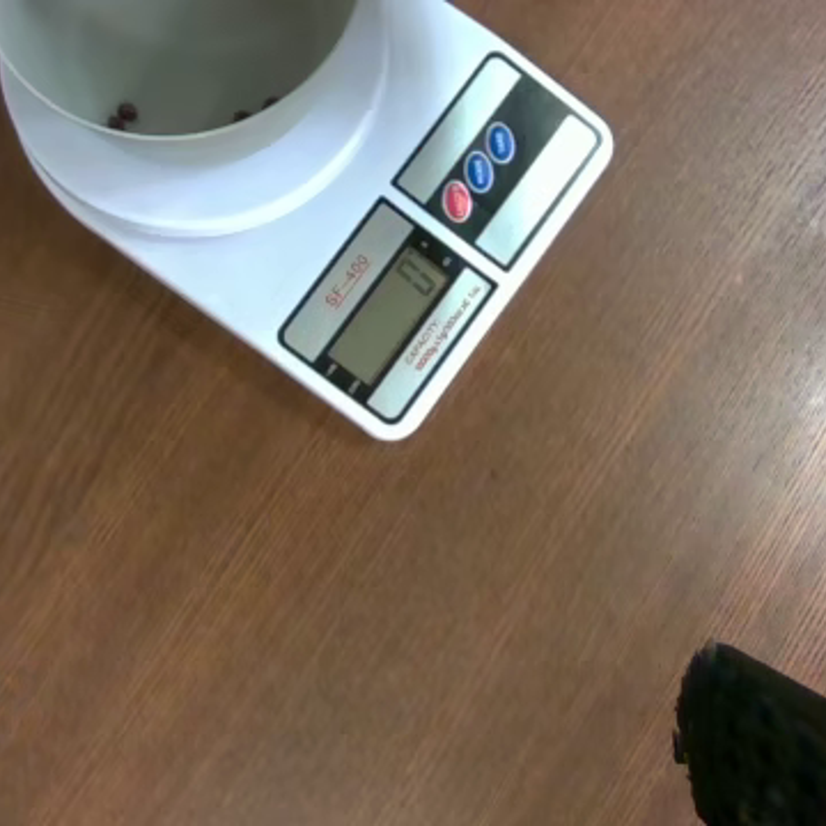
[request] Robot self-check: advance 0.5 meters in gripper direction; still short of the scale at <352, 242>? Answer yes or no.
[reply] No.
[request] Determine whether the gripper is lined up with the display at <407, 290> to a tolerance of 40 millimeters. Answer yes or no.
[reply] Yes.
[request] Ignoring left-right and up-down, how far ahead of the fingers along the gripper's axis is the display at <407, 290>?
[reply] It's 7.9 inches.
